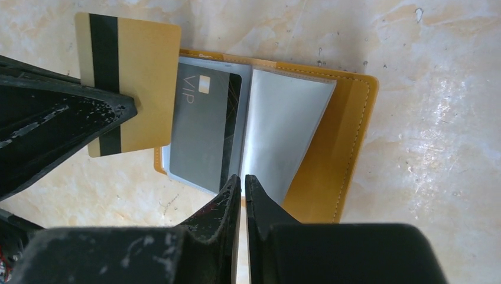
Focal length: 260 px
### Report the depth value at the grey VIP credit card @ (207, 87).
16.7 cm or so.

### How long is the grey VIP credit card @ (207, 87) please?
My estimate is 8.5 cm.

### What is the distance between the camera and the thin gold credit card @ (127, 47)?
The depth is 14.1 cm.

